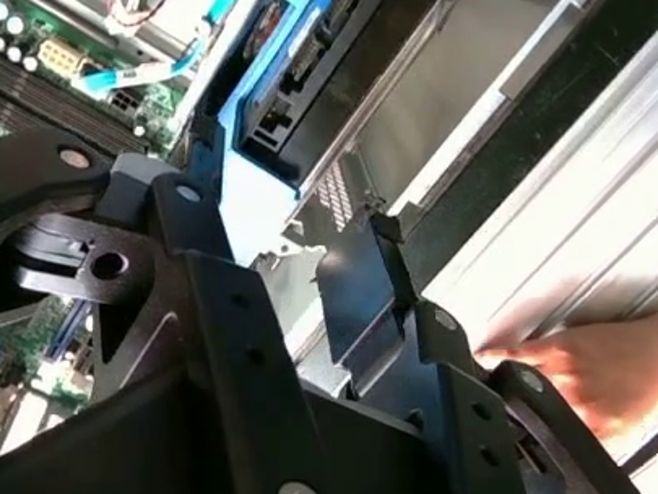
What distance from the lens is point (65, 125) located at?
1.119 ft

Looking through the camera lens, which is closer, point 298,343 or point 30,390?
point 298,343

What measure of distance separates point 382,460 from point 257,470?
0.084ft

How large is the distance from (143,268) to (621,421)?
0.404 meters

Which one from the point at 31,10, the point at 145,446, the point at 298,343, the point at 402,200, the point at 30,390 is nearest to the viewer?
the point at 145,446

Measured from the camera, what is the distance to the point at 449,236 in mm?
221

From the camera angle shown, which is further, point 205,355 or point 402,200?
point 402,200

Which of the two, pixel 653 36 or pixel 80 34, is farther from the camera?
pixel 80 34

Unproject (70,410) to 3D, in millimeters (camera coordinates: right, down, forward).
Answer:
(-187, 119, 447)

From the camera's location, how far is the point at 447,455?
86mm

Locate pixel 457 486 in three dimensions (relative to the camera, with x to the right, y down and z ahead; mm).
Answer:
(15, 29, 81)

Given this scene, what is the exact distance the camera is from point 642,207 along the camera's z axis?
42.5 centimetres

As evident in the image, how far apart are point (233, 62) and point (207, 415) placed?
154 mm

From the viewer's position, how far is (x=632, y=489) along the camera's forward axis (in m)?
0.106

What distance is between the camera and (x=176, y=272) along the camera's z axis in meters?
0.091

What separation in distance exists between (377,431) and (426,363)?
20 millimetres

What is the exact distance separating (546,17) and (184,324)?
0.525 feet

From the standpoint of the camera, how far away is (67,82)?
1.083ft

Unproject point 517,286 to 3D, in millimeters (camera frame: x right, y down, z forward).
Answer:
(125, 27, 447)

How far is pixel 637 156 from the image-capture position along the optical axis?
1.337 ft

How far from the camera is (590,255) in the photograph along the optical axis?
440 mm

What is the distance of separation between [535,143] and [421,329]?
111mm

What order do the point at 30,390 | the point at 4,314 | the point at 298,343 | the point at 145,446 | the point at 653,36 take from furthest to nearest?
the point at 30,390 > the point at 298,343 > the point at 653,36 > the point at 4,314 > the point at 145,446
